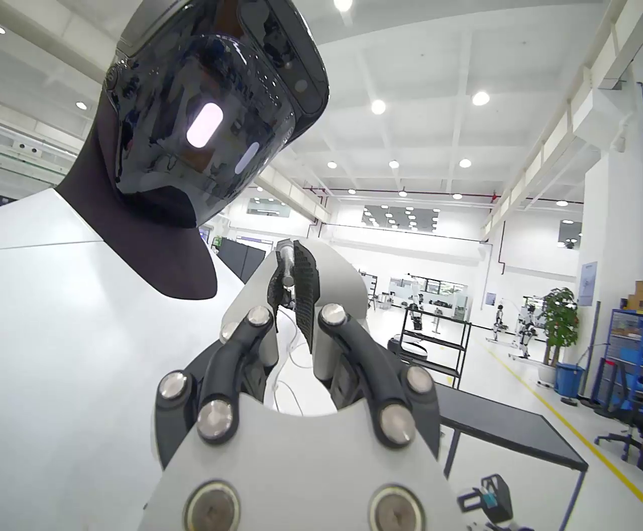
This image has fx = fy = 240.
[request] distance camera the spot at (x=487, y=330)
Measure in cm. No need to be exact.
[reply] 623 cm.
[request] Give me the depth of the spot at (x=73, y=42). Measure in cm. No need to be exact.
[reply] 340 cm.
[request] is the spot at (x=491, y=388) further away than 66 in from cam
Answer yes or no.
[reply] Yes.
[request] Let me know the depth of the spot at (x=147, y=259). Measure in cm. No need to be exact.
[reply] 20 cm.
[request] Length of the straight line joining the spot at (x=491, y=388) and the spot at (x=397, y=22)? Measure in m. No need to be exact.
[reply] 5.84 m.
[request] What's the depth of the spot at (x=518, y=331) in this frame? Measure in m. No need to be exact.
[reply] 5.59 m.
